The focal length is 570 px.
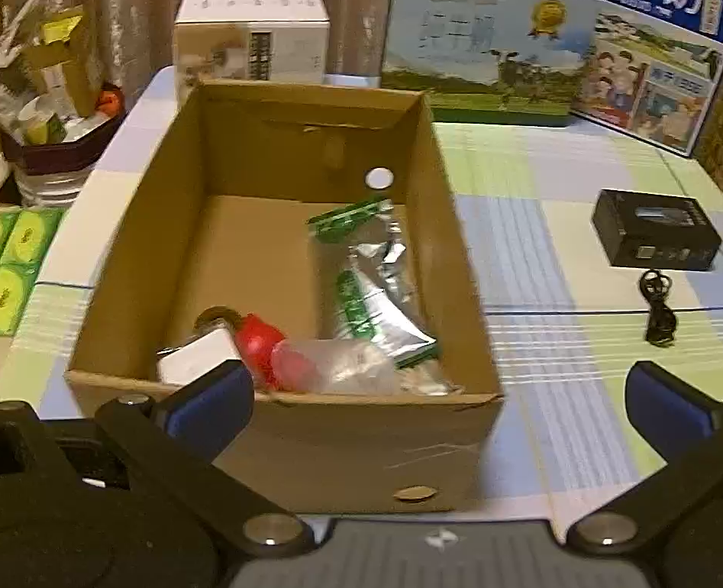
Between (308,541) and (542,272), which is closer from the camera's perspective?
(308,541)

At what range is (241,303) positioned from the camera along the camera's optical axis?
1.526 feet

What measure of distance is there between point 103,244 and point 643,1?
2.339 ft

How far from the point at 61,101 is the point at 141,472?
1163mm

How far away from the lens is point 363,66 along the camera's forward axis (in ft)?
5.217

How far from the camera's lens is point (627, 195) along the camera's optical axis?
55.0cm

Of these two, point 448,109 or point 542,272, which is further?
point 448,109

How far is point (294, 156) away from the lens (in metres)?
0.531

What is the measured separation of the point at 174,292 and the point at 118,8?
138.6 cm

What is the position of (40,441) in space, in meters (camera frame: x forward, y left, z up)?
(0.080, 0.052, -0.025)

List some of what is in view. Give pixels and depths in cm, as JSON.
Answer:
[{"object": "green-and-silver pouch", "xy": [370, 278], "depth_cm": 43.3}]

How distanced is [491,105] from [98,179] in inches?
19.46

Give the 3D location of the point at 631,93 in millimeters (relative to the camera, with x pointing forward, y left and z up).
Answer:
(705, -377, 280)

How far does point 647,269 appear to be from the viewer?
1.744 feet

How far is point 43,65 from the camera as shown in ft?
3.123

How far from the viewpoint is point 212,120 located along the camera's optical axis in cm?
50.3

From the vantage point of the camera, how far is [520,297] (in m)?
0.499

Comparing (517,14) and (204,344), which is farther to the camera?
(517,14)
